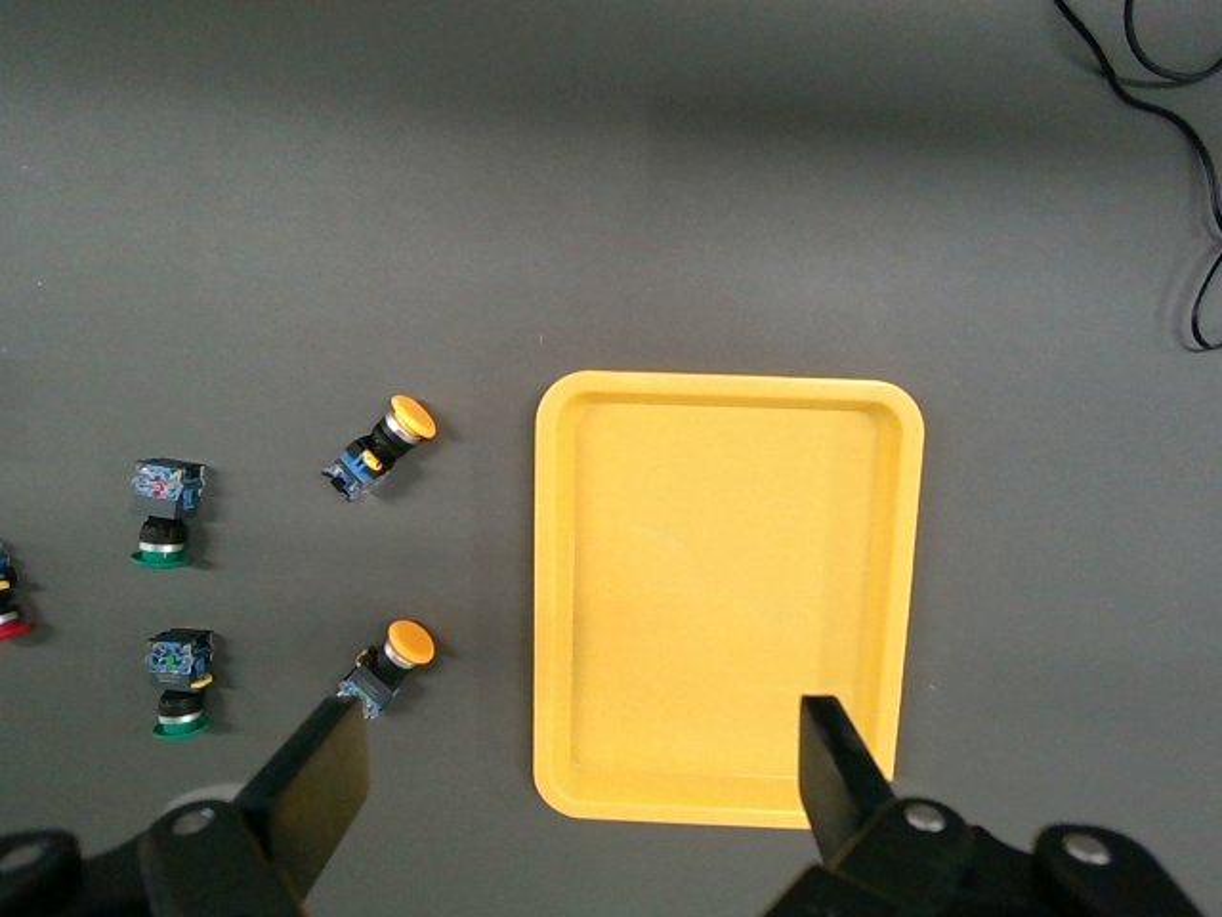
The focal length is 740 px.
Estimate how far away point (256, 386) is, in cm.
54.9
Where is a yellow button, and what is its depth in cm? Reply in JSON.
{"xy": [409, 639], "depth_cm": 55.3}
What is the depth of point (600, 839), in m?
0.592
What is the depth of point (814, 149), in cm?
50.7
